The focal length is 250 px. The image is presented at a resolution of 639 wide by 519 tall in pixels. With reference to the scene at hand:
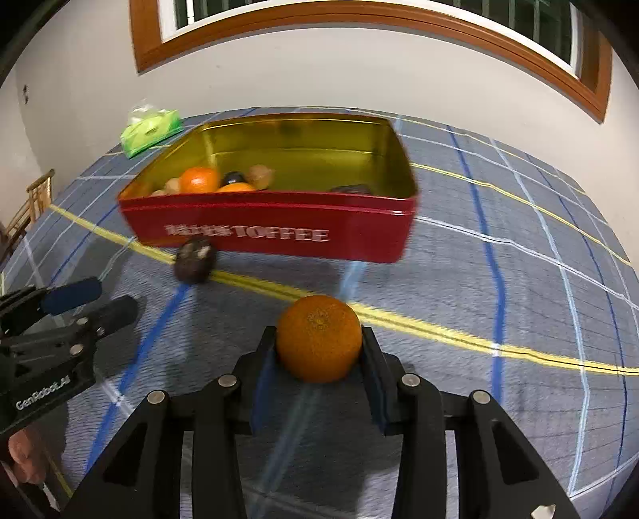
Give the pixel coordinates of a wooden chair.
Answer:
(32, 208)

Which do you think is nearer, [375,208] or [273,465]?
[273,465]

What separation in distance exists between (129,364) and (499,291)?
0.259 metres

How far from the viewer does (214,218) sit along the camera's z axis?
0.490 ft

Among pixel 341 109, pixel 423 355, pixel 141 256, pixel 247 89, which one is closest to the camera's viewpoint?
pixel 423 355

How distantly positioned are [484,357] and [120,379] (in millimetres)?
226

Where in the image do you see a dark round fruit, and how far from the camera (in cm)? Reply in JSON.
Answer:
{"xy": [195, 260], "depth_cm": 14.2}

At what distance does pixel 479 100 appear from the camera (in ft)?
1.326

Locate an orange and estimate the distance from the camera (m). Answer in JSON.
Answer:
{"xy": [318, 338], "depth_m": 0.098}

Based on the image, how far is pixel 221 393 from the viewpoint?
0.226 ft

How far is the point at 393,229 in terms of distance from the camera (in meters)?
0.141

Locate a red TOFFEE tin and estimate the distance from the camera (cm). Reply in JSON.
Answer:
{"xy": [280, 240], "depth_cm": 15.8}

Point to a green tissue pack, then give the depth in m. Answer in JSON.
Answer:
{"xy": [152, 128], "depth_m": 0.352}

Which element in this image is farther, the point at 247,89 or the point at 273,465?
the point at 247,89

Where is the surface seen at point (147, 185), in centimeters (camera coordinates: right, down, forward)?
(-16.7, -8.3, 18.7)

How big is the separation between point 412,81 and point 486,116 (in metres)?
0.213

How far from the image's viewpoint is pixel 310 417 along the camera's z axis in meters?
0.104

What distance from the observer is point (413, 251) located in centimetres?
17.1

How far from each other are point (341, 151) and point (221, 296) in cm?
22.1

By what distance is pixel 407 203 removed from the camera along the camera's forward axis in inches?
5.03

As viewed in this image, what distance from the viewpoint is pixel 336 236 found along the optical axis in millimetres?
151

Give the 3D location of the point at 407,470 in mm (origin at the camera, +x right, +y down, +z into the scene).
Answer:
(21, 48, 42)
